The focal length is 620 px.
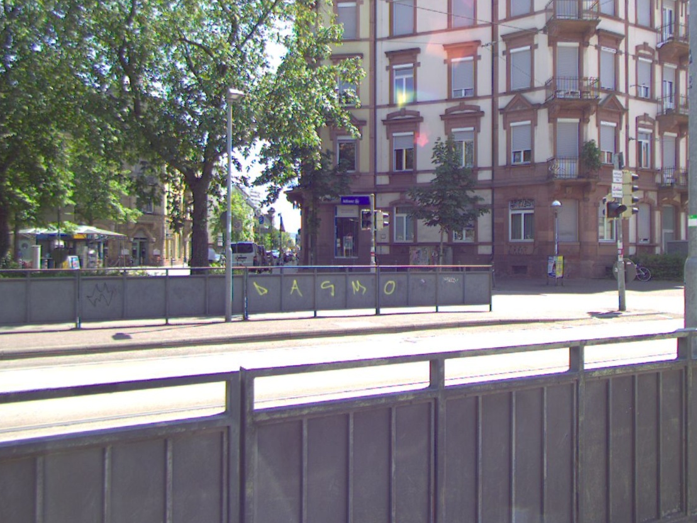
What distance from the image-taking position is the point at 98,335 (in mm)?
9360

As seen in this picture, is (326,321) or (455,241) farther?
(455,241)

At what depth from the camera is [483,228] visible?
31667 millimetres

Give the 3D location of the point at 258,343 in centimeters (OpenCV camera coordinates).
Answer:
(-135, 119, 958)

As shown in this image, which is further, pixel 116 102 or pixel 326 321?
pixel 116 102

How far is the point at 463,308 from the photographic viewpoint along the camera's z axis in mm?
13463

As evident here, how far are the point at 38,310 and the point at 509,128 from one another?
82.6ft

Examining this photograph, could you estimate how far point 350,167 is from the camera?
3455 cm

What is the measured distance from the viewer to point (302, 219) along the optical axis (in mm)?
36072

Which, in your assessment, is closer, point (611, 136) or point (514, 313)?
point (514, 313)

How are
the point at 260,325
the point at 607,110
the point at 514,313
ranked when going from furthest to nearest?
1. the point at 607,110
2. the point at 514,313
3. the point at 260,325

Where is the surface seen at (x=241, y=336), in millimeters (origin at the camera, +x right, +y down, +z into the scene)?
(-1663, 1129, 9939)

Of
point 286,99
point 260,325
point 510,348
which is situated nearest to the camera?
point 510,348

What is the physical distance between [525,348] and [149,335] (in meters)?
5.52

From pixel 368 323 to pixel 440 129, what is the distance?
76.7 ft

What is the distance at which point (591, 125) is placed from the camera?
29.6 metres

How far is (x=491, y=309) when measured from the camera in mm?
13192

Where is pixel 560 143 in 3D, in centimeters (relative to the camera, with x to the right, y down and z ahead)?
(1042, -553, 2955)

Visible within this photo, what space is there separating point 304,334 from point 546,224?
72.5 feet

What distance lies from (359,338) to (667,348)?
4584 millimetres

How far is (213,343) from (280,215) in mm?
20967

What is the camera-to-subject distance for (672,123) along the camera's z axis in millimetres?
32520

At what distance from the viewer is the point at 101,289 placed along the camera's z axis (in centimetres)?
1086
